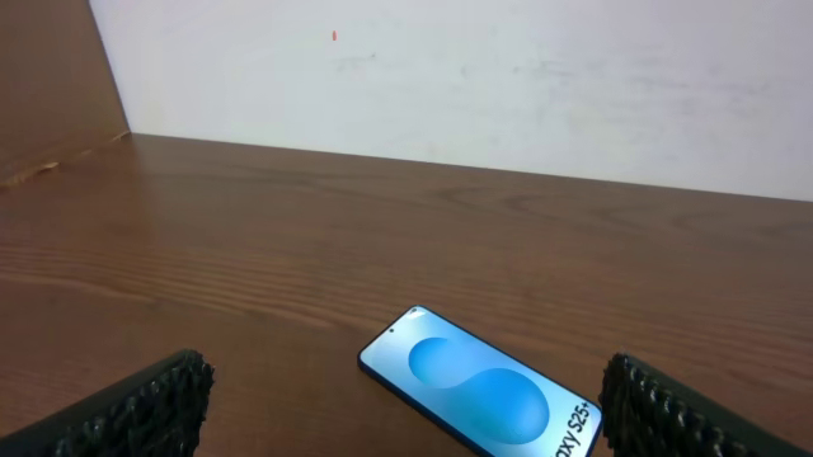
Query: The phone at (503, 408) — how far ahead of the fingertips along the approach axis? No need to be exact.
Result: Approx. 5 inches
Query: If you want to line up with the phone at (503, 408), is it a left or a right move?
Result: Right
